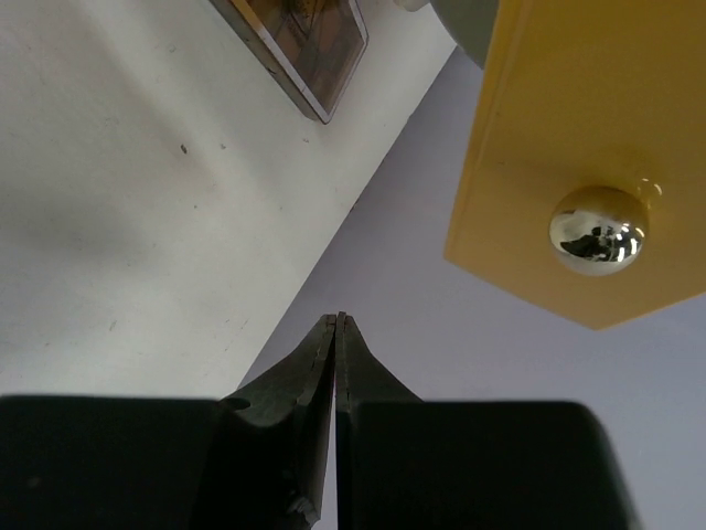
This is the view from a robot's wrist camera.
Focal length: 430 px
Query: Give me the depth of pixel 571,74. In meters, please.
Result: Roughly 0.084 m
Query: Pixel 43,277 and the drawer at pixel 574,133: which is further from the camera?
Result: Pixel 43,277
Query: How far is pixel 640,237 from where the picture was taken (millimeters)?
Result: Roughly 103 mm
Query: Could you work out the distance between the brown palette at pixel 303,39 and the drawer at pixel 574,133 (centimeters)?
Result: Roughly 12.5 cm
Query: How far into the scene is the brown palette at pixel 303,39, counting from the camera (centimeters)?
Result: Roughly 17.8 cm
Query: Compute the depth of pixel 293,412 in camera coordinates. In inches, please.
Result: Roughly 2.5 in
